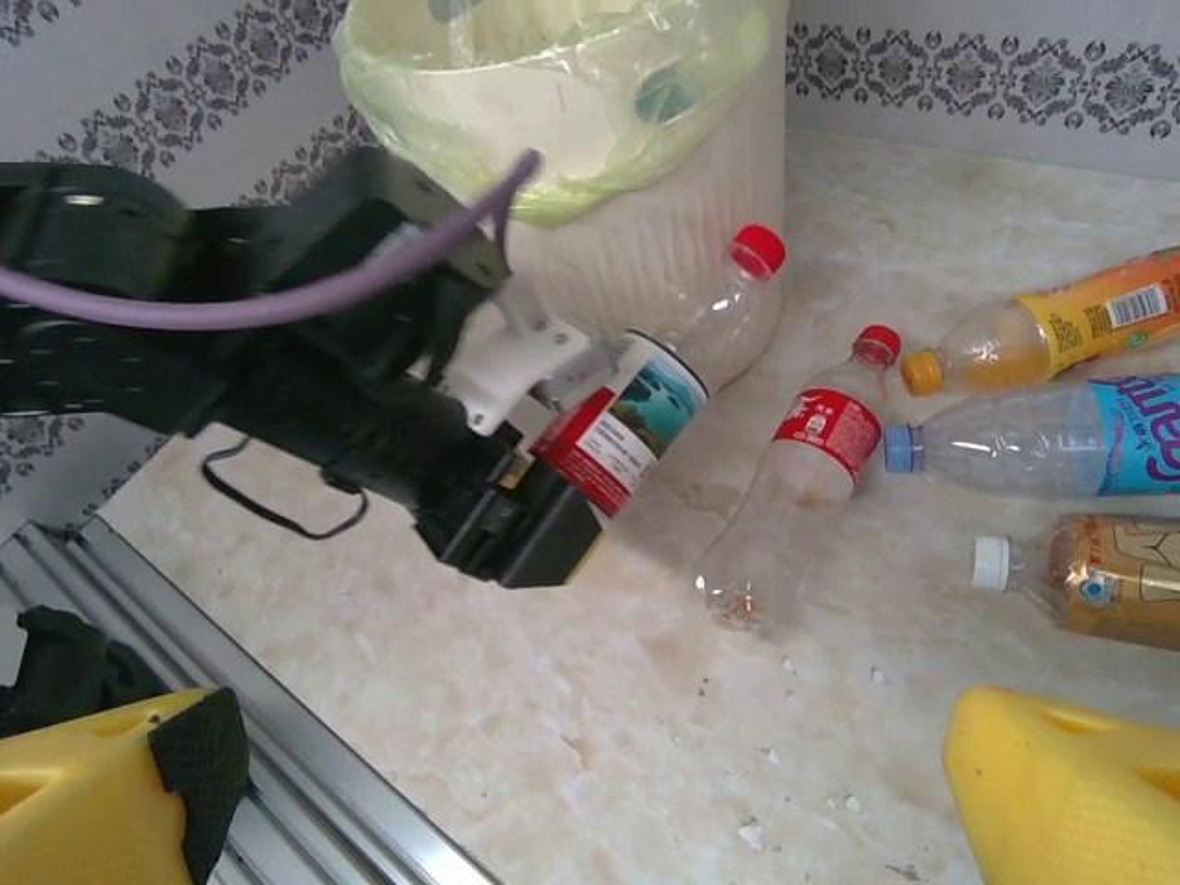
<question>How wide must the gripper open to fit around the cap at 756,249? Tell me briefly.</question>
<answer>About 3.2cm, judging by the image.</answer>
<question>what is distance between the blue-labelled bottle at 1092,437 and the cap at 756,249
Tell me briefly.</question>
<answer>The distance is about 21.9cm.</answer>
